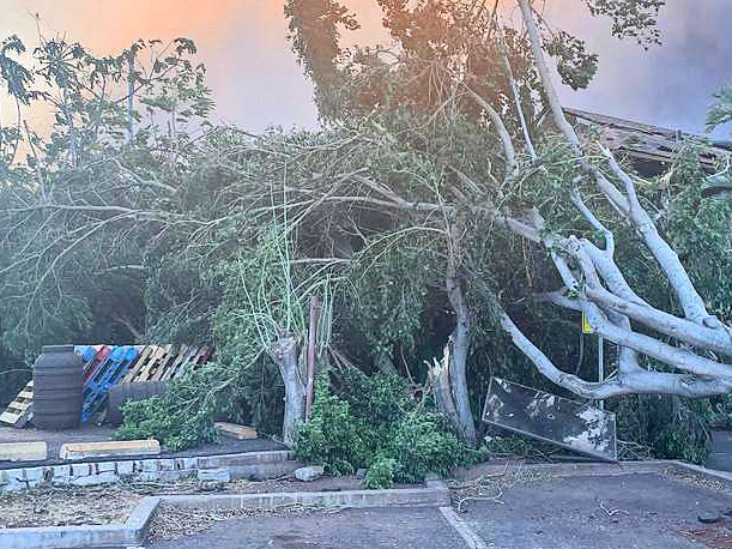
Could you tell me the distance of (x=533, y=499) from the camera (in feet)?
27.8

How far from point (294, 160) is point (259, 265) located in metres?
2.02

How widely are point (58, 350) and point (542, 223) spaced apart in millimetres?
8073

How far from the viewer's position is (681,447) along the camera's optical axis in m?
10.6

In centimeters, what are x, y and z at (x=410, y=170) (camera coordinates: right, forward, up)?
(58, 1037, 135)

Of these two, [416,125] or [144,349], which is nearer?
[416,125]

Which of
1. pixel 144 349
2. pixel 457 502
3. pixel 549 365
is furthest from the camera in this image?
pixel 144 349

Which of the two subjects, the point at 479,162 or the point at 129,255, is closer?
the point at 479,162

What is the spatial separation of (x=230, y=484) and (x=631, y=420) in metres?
5.46

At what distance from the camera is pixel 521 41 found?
12.0 m

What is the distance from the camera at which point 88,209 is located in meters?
14.9

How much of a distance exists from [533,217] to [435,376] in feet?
8.66

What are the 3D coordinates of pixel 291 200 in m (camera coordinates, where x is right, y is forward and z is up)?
(-1.02, 11.34, 1.03)

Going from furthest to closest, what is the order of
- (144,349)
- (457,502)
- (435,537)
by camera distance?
1. (144,349)
2. (457,502)
3. (435,537)

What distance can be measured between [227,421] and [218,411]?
5.39 feet

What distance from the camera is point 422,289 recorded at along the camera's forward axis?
398 inches

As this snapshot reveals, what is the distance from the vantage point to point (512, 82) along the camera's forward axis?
11465mm

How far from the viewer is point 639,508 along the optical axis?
8005 millimetres

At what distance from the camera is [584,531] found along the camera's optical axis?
7.11 meters

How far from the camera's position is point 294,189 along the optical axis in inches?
433

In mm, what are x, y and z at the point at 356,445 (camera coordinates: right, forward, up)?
(-99, 9464, -1990)

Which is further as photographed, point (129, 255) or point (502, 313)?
point (129, 255)

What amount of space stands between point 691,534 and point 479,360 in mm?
5045
